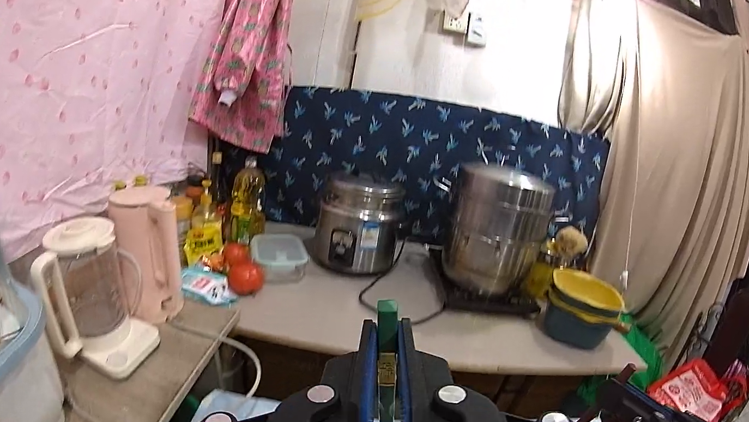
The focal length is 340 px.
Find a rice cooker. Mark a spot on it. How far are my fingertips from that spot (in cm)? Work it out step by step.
Where the fingertips would meet: at (385, 328), depth ≈ 13.1 cm
Rice cooker: at (358, 230), depth ≈ 88.2 cm
Forward = object depth - fingertip depth = 88.2 - 13.1 = 75.1 cm
Right of the fingertips ≈ -7.3 cm
Down from the fingertips ≈ -6.2 cm
Straight-line distance = sqrt(forward^2 + right^2 + down^2) = sqrt(75.1^2 + (-7.3)^2 + (-6.2)^2) = 75.7 cm
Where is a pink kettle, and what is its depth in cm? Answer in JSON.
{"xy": [148, 253], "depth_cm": 48.3}
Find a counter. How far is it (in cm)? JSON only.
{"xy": [331, 313], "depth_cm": 75.9}
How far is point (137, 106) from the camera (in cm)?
62.8
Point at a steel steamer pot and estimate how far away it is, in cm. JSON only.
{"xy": [500, 225], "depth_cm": 77.6}
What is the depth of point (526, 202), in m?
0.75
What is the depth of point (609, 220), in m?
0.97
